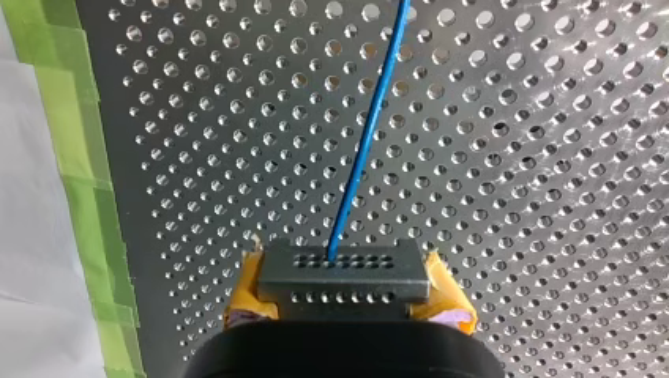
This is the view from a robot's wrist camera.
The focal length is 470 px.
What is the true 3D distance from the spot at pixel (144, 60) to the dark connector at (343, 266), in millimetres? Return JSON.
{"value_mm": 234}
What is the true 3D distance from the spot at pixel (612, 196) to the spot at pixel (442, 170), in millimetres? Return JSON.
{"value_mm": 103}
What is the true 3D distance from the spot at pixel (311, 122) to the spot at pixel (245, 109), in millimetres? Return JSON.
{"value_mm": 43}
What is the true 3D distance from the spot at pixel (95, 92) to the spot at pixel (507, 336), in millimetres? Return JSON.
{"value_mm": 341}
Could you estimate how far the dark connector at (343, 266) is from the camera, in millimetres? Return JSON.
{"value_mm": 119}
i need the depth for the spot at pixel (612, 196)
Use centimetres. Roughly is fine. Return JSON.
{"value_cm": 29}
